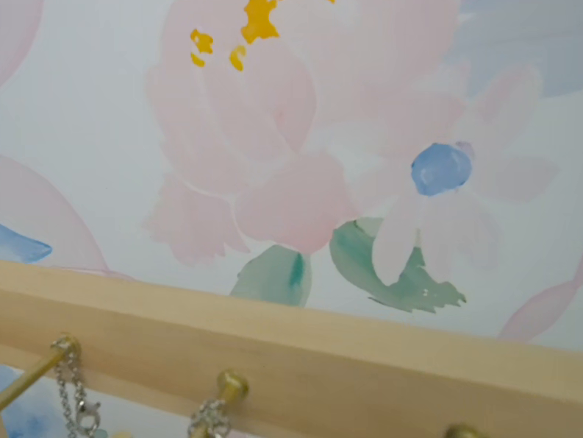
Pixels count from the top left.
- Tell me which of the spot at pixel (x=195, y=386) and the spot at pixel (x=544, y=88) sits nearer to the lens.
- the spot at pixel (x=195, y=386)
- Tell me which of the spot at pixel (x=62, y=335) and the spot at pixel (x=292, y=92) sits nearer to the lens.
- the spot at pixel (x=62, y=335)
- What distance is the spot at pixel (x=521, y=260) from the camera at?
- 12.4 in
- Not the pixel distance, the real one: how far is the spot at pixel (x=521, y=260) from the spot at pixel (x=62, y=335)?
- 11.0 in
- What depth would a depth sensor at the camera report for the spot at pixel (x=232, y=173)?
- 11.5 in
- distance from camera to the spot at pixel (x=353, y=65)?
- 11.0 in
